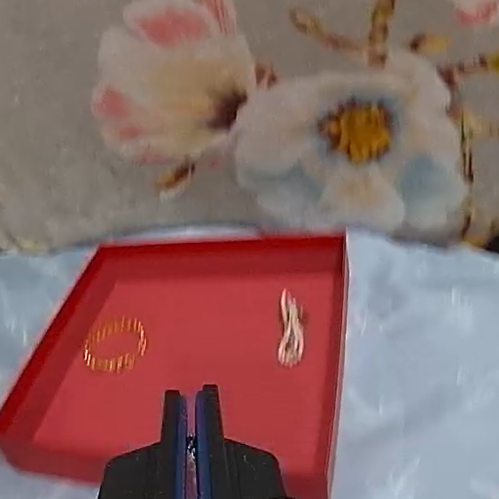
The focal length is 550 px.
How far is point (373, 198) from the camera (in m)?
0.520
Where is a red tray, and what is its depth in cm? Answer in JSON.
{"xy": [48, 448], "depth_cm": 35.4}
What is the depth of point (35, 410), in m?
0.429
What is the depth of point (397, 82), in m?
0.428
